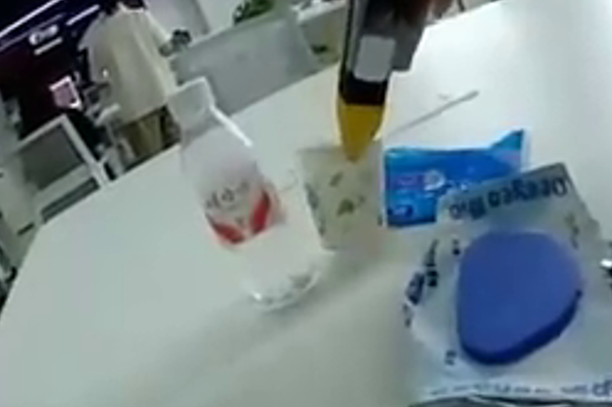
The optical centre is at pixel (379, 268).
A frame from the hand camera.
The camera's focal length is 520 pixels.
Please state where the cup is relative to the camera as three numbers (x, y, z) in inches, using axes x right, y down, z forward. (-1.0, -1.8, 14.8)
The camera defines the axes x right, y down, z forward. What's the position of the blue tissue pack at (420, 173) relative to it in inches? (1.4, -2.7, 17.7)
pos of the blue-and-white packet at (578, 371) relative to cam, x right, y down, z forward, in inches (3.9, 2.3, 9.4)
